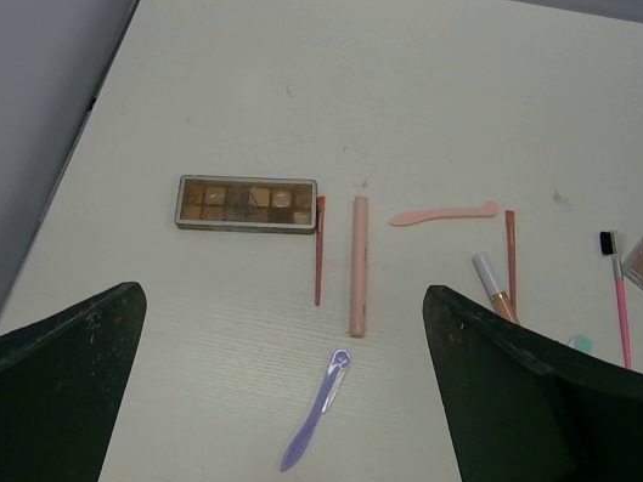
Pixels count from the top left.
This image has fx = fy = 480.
the point at x=616, y=301 depth (from camera) - 433 millimeters
the point at x=501, y=28 vs the point at x=233, y=136 closest - the point at x=233, y=136
depth reading for the point at x=326, y=50 - 520 millimeters
the point at x=436, y=200 camera depth - 460 millimeters
distance between the point at x=436, y=200 and the point at x=123, y=216 - 296 millimeters
camera range to the point at x=123, y=216 - 433 millimeters
